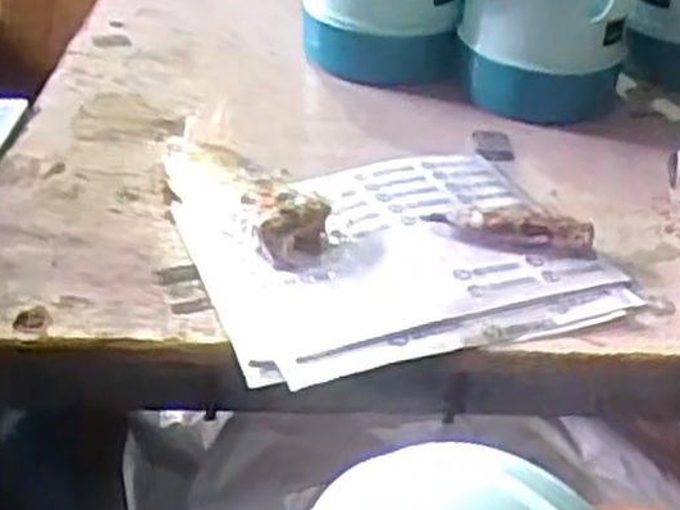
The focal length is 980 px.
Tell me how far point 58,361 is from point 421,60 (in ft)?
1.623

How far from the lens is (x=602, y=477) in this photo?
2.308 feet

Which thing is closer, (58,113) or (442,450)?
(442,450)

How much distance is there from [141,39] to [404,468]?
26.54 inches

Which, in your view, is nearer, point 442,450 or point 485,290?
point 442,450

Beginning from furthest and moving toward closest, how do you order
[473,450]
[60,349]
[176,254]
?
[176,254]
[60,349]
[473,450]

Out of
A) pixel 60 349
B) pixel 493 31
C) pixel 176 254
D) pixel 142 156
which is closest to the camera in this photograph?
pixel 60 349

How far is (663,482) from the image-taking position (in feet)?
2.308

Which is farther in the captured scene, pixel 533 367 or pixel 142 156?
pixel 142 156

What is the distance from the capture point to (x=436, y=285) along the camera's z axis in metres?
0.625

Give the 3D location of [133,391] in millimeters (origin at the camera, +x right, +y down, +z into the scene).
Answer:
(-121, 80, 590)

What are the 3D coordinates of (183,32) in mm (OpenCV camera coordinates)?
(-153, -219, 978)

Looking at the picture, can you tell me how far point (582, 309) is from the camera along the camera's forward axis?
62.7 centimetres

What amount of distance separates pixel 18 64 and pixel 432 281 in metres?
0.901

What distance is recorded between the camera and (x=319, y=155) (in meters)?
0.832

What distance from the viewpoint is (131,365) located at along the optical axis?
580 mm

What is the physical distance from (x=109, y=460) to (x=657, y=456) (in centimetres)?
69.4

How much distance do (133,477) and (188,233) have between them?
21.27 inches

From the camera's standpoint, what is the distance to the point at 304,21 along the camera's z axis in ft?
3.187

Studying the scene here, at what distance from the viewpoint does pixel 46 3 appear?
49.55 inches

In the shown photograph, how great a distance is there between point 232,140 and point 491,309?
0.304m

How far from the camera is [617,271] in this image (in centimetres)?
67.1

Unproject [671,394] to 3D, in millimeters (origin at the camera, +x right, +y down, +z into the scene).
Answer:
(213, 90, 612)
